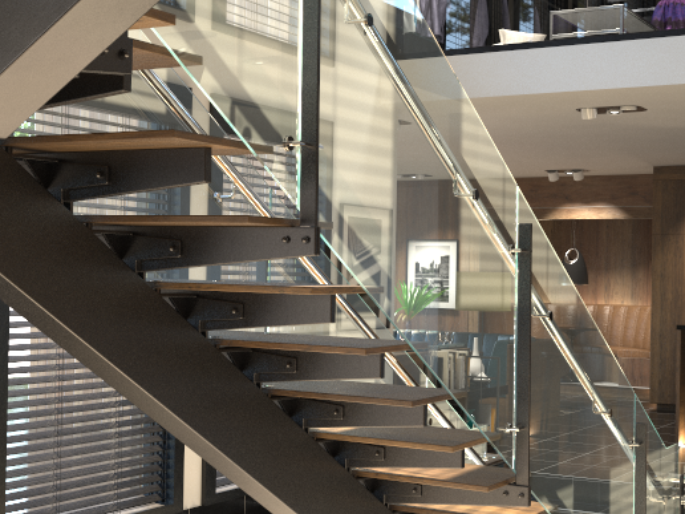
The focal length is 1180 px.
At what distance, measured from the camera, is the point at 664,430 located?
1105cm

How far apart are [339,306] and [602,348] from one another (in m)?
1.15

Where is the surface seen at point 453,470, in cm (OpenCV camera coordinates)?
(41, 80, 438)

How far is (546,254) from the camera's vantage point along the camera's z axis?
4511mm

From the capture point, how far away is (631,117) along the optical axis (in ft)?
30.7

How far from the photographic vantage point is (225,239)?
311 centimetres

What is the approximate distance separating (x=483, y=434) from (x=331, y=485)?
57cm

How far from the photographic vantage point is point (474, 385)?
3.94 m

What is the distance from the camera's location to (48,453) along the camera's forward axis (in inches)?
237

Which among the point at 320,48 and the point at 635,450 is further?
the point at 635,450

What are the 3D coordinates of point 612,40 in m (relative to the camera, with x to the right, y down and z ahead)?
(1.85, -1.48, 8.07)

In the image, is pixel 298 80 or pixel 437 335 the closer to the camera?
pixel 298 80

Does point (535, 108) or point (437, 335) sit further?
point (535, 108)

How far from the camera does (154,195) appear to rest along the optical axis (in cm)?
419

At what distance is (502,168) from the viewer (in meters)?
4.15

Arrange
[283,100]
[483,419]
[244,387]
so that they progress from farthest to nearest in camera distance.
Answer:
[483,419] > [244,387] > [283,100]

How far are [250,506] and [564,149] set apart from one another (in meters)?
5.70

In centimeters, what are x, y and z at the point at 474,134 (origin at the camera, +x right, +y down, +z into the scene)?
(44, -41, 394)

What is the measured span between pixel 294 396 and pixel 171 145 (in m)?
1.28

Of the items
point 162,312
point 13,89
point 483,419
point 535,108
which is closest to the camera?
point 13,89

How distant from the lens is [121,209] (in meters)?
4.04

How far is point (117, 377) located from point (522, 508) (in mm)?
1983

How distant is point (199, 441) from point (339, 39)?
127 cm
